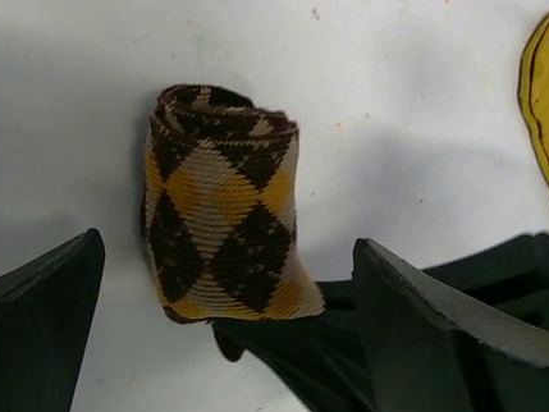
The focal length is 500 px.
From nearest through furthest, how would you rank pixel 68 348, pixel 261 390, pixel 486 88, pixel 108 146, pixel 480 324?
pixel 480 324 < pixel 68 348 < pixel 108 146 < pixel 261 390 < pixel 486 88

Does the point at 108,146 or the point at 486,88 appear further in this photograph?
the point at 486,88

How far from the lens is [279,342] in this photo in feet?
0.650

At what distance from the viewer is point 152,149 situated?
0.532 feet

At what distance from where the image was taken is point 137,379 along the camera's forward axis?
21.1 centimetres

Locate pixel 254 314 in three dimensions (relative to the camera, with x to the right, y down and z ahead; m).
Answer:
(-0.007, 0.037, 0.175)

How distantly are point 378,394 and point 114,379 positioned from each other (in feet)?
0.404

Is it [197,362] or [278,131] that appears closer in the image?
[278,131]

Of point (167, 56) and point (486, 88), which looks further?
point (486, 88)

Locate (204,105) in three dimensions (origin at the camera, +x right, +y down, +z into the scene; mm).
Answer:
(-24, -35, 171)

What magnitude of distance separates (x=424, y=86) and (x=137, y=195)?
0.187 m

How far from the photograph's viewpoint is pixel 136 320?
0.667 feet

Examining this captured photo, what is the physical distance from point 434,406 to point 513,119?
1.121 feet

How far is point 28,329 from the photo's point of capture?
0.098 meters

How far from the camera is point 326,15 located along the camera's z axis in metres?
0.232

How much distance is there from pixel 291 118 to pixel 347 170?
51 mm

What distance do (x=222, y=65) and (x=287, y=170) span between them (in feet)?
0.208

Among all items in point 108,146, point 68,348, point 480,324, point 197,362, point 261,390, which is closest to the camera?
point 480,324

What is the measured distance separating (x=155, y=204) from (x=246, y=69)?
2.96 inches

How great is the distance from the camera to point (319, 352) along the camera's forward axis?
0.639 feet

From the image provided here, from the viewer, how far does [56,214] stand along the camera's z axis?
0.562ft

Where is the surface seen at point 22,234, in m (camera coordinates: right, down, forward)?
(-0.085, 0.010, 0.165)

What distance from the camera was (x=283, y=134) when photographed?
0.160 meters
